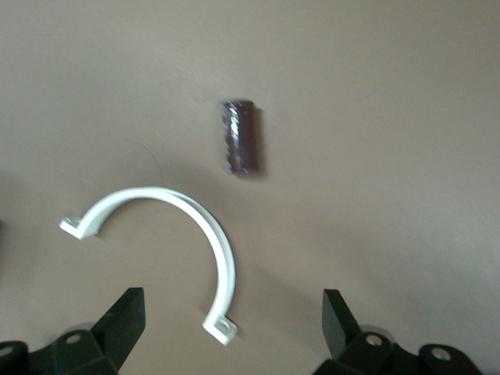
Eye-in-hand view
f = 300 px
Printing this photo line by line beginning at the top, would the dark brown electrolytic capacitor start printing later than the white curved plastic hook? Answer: no
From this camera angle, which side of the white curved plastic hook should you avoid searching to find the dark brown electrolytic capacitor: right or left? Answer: left
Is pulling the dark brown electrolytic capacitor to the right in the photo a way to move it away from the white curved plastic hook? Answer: yes
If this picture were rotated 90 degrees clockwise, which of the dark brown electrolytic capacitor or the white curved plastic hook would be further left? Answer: the white curved plastic hook
